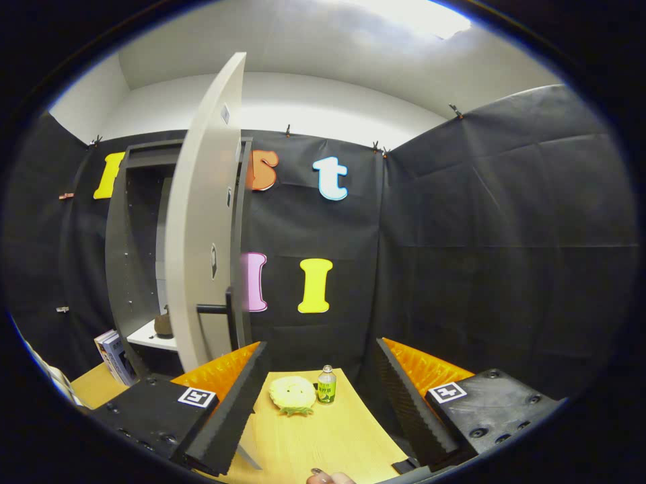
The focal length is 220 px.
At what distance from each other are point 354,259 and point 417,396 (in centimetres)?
103.7

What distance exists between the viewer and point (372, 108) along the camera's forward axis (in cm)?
122.1

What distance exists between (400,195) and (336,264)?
511 millimetres

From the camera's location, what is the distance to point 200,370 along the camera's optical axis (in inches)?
3.35

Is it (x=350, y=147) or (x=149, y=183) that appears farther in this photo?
(x=350, y=147)

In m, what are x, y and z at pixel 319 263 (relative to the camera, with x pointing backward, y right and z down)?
(-1.043, -0.018, 0.115)

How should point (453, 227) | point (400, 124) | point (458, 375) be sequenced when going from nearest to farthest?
1. point (458, 375)
2. point (453, 227)
3. point (400, 124)

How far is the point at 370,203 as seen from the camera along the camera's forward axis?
3.730ft

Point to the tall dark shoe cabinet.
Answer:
(122, 269)

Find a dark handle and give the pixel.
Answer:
(216, 309)

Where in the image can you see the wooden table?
(317, 437)

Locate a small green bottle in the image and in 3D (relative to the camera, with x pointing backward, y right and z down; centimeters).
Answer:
(326, 384), at (-54.7, 1.0, 50.6)

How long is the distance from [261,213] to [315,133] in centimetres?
60.5

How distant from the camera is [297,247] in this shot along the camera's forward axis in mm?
1015

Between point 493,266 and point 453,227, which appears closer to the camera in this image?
point 493,266

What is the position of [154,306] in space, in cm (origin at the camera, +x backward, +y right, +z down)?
(-59.8, -61.6, 26.0)

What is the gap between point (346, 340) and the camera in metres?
1.058

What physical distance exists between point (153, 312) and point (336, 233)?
89.9 centimetres

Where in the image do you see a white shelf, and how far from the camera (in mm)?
(152, 335), 434 mm

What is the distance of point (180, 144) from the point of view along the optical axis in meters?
0.414

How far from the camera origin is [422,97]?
1222 mm

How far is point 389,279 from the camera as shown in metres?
1.057

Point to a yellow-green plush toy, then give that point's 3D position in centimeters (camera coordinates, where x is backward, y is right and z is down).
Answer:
(293,394), at (-52.4, -9.4, 54.5)
